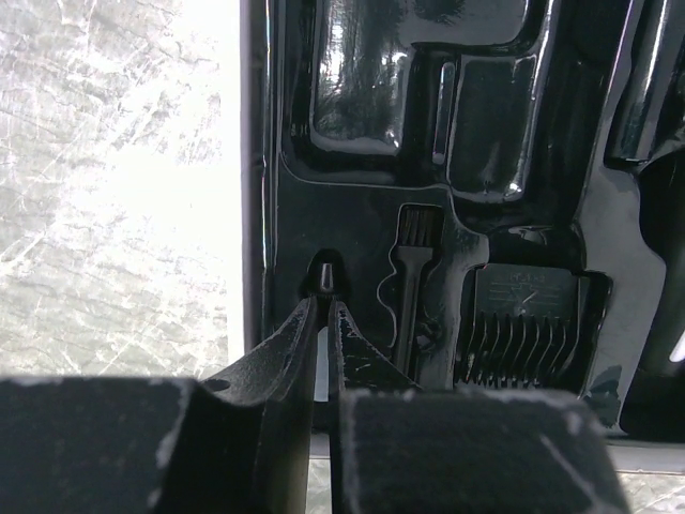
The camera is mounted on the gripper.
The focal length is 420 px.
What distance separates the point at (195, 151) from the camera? 18.2 cm.
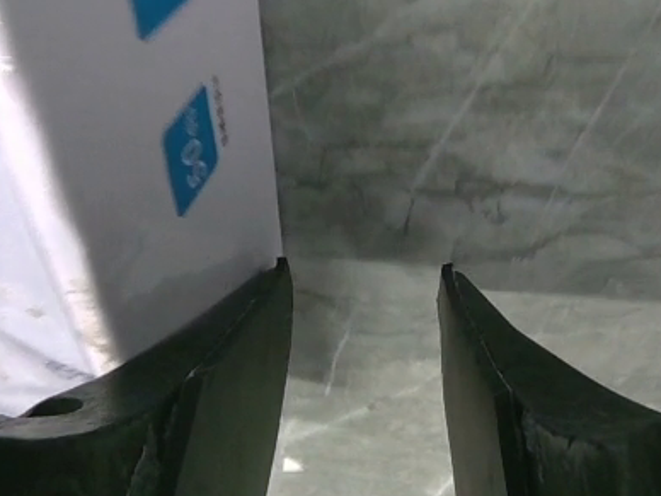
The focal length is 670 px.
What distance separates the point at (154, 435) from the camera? 7.0 cm.
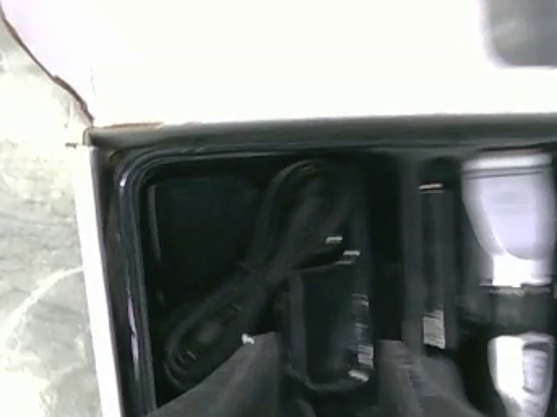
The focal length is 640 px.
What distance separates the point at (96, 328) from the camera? 26.8 cm.
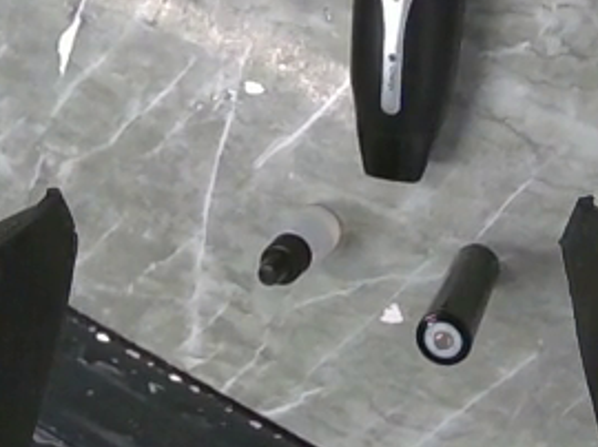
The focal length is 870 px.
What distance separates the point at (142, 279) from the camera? 39.4 cm.
